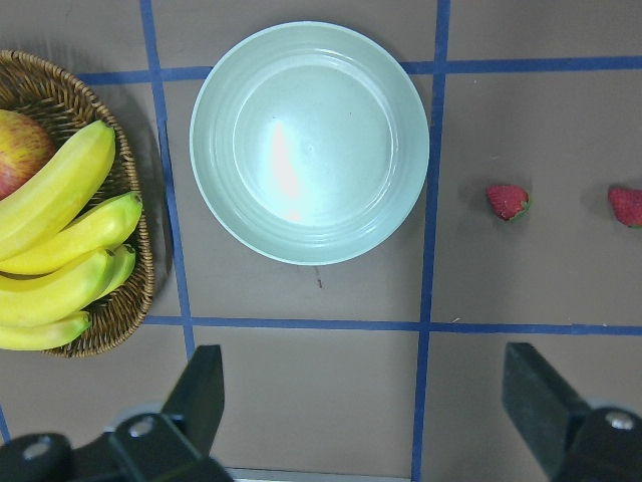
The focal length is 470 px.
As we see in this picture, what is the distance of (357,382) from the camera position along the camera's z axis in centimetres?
48.6

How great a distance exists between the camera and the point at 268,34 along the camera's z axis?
14.19 inches

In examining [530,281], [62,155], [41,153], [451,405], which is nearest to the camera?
[62,155]

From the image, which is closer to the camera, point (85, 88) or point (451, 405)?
point (85, 88)

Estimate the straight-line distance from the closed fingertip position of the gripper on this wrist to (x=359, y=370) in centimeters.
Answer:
33.6

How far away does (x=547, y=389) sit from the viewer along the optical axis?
0.11 m

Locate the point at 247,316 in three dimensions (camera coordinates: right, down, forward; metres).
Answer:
(-0.082, 0.078, 0.472)

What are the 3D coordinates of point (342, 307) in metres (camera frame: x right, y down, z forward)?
(0.013, 0.067, 0.459)

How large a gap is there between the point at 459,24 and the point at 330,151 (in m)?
0.14

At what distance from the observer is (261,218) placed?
42.2cm

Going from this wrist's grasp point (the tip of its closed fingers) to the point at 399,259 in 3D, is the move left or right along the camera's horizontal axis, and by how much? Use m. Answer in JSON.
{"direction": "right", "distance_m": 0.055}

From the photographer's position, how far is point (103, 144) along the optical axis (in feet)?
1.21

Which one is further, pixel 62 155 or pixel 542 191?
pixel 542 191

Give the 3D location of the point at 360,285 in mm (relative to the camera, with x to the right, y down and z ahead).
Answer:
(30, 44, 450)

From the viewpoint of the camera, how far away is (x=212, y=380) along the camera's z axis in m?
0.13

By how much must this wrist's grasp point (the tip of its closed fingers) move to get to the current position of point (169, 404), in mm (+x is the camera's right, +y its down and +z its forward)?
(-49, 0, -49)

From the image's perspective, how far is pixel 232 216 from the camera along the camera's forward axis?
16.30 inches

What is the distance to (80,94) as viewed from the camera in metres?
0.38

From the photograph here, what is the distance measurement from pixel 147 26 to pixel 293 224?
20.5 centimetres

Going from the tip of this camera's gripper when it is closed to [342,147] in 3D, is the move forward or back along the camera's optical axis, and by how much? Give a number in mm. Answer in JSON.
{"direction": "forward", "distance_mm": 243}

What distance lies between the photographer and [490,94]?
384mm

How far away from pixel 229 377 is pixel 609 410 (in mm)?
444

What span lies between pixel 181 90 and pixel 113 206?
11.4 cm

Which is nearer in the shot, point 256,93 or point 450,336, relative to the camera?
point 256,93

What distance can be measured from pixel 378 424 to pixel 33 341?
0.35 metres

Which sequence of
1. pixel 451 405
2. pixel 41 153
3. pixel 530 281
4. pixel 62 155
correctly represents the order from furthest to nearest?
pixel 451 405, pixel 530 281, pixel 41 153, pixel 62 155

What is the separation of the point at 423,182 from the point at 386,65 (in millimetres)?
104
